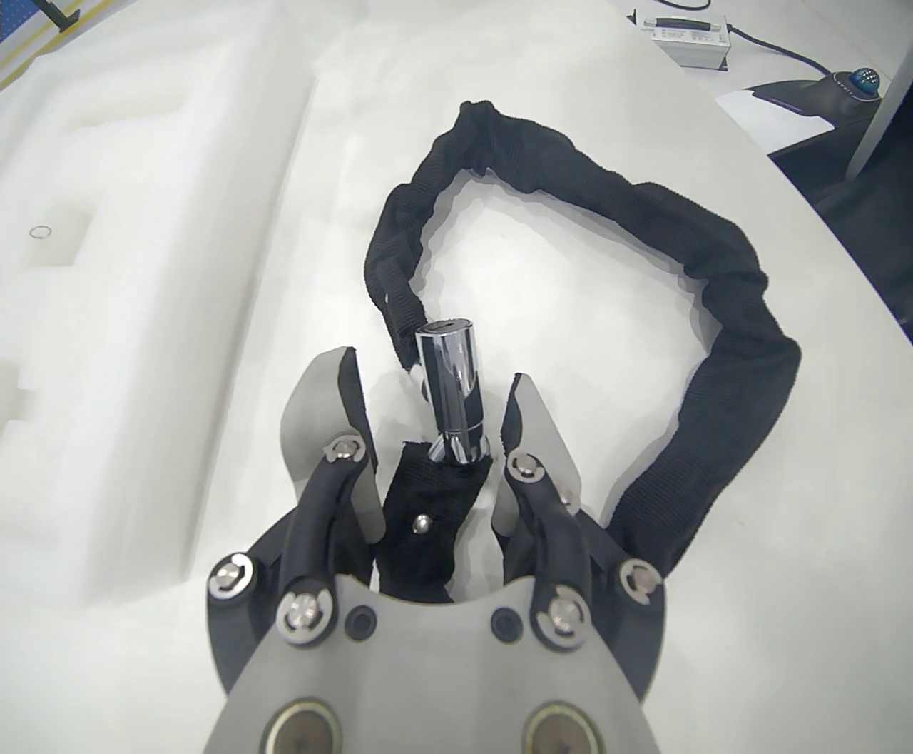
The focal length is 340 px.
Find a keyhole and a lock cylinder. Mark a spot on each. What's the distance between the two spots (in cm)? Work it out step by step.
Keyhole: pixel (446, 325), depth ≈ 11.1 cm
Lock cylinder: pixel (454, 386), depth ≈ 10.8 cm
Gap across the image ≈ 2.0 cm
Depth gap = 11.1 − 10.8 = 0.3 cm
Total distance = √(gap across the image² + depth gap²) = √(2.0² + 0.3²) = 2.0 cm
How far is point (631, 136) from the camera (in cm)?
16.8
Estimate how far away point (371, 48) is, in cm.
20.8
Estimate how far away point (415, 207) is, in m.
0.147
